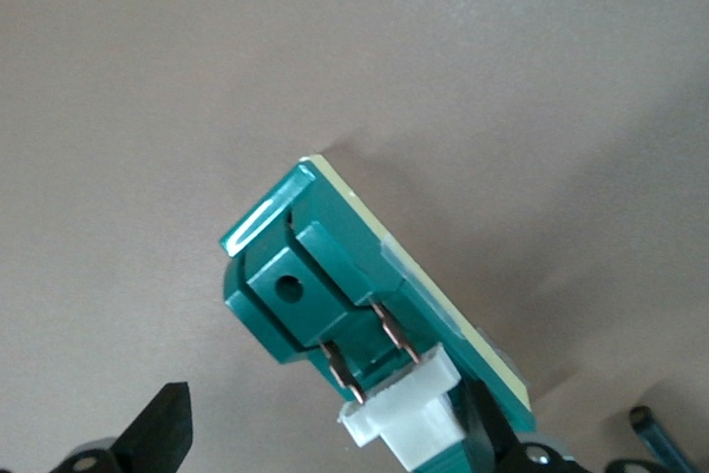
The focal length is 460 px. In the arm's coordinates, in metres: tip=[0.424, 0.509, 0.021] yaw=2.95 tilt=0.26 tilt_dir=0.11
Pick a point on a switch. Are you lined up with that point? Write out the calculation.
Switch: at (365, 340)
Going straight down, the gripper lands at: (342, 357)
Gap right in the picture ≈ 0.017 m
Gap up in the picture ≈ 0.024 m
Picture right, in the arm's axes = (cos(yaw), sin(yaw)) = (cos(2.95), sin(2.95)) = (-0.982, 0.190)
Picture up, in the arm's axes = (-sin(yaw), cos(yaw)) = (-0.190, -0.982)
Move = gap right × picture right + gap up × picture up = 0.017 × (-0.982, 0.190) + 0.024 × (-0.190, -0.982) = (-0.021, -0.020) m
New position = tip + move = (0.424, 0.509) + (-0.021, -0.020) = (0.403, 0.489) m
Length of the move = √((-0.021)² + (-0.020)²) = 0.029 m
Lined up (within 0.02 m)? 0.029 ≥ 0.02, so no
